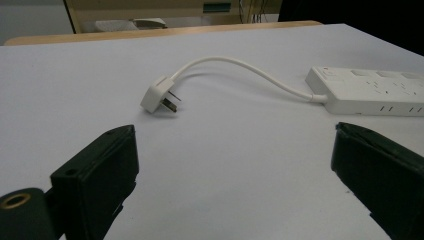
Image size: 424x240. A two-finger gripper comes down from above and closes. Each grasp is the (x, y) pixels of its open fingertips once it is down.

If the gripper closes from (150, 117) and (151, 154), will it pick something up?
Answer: No

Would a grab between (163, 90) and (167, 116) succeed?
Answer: Yes

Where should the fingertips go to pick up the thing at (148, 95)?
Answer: [[136, 96], [186, 112]]

